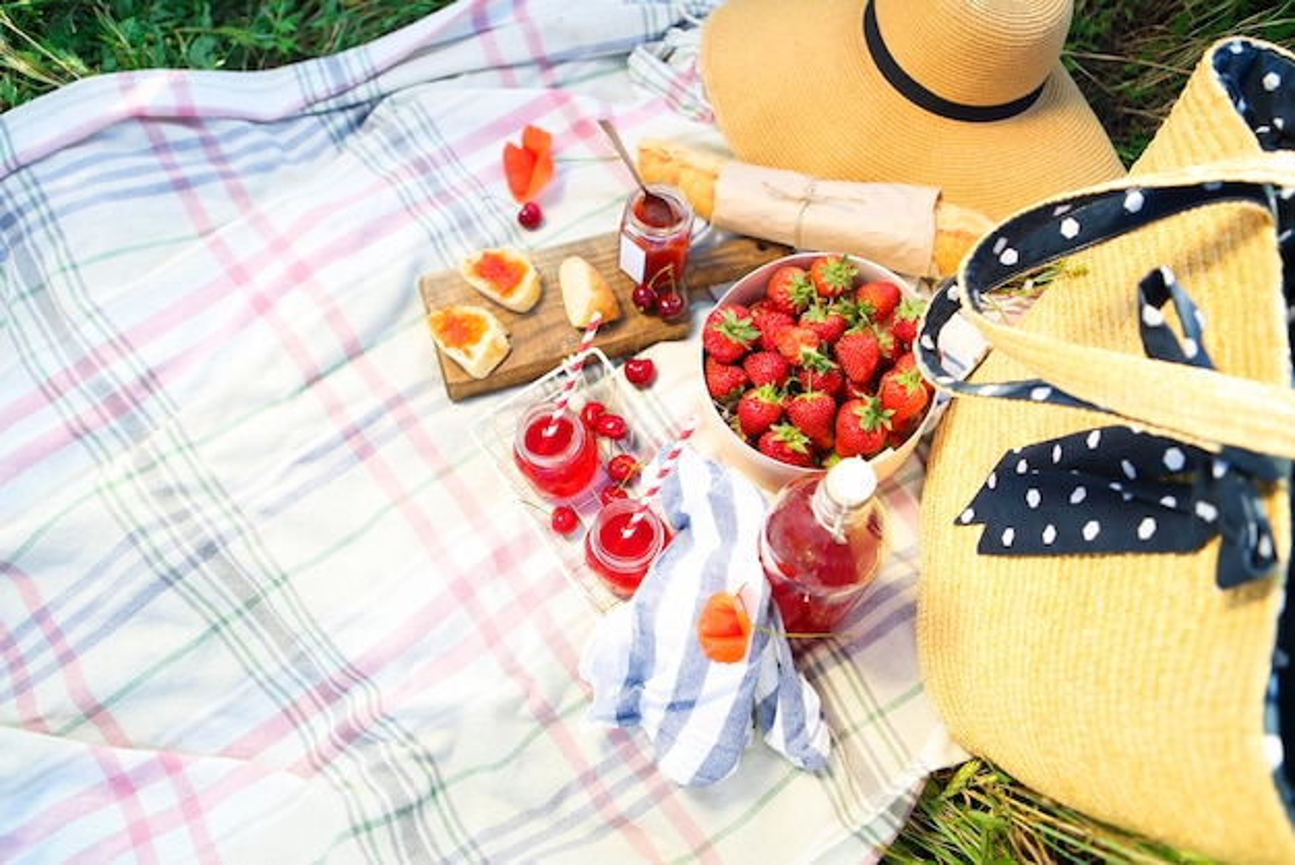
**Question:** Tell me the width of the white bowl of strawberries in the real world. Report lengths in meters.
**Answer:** 0.219 m

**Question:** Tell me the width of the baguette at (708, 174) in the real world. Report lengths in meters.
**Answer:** 0.057 m

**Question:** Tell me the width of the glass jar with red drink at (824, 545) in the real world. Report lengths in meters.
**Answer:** 0.100 m

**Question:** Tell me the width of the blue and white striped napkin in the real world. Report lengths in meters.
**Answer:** 0.167 m

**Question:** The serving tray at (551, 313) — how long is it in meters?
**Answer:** 0.358 m

